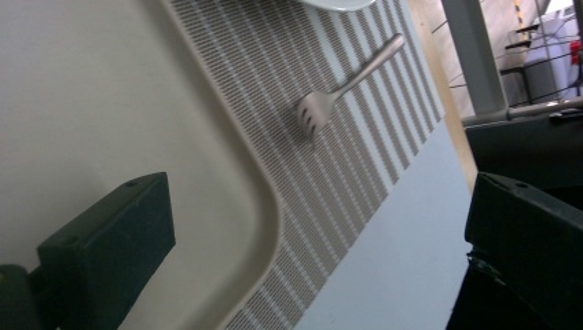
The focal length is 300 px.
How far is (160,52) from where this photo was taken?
122 mm

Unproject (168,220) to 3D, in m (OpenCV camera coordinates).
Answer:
(-0.035, 0.016, 0.086)

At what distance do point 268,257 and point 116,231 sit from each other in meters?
0.088

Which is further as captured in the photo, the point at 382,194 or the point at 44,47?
the point at 382,194

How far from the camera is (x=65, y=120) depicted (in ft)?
0.333

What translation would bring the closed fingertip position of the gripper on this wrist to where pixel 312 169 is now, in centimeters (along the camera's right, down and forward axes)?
(0.4, -0.3, 7.0)

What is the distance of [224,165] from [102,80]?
0.058 m

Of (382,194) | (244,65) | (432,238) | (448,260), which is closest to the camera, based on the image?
(244,65)

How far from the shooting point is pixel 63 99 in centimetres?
10.1

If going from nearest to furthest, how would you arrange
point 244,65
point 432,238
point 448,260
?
1. point 244,65
2. point 432,238
3. point 448,260

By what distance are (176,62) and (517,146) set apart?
6.265 feet

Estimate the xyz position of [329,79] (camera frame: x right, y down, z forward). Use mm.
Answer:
(25, -57, 198)

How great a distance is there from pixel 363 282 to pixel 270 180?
116mm

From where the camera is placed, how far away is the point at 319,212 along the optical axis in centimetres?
18.4

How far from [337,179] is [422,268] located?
14.1 cm

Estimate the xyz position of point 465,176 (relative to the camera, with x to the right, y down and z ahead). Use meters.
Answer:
(0.205, 0.014, 0.349)

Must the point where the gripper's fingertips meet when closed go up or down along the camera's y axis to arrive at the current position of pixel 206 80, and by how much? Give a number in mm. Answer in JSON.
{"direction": "up", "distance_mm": 43}

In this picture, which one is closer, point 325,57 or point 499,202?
point 499,202

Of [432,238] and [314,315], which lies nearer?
[314,315]

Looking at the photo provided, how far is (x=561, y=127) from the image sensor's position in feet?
4.802

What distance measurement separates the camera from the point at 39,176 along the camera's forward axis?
0.096 m

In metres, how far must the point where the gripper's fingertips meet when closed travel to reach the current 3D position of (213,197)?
0.050

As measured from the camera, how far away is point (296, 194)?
0.172 metres

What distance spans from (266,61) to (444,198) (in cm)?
24.4

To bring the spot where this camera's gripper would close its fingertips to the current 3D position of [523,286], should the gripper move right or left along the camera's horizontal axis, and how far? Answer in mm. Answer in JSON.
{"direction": "right", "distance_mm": 50}

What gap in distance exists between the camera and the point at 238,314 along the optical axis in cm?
14.4

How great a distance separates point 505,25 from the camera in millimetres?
2646
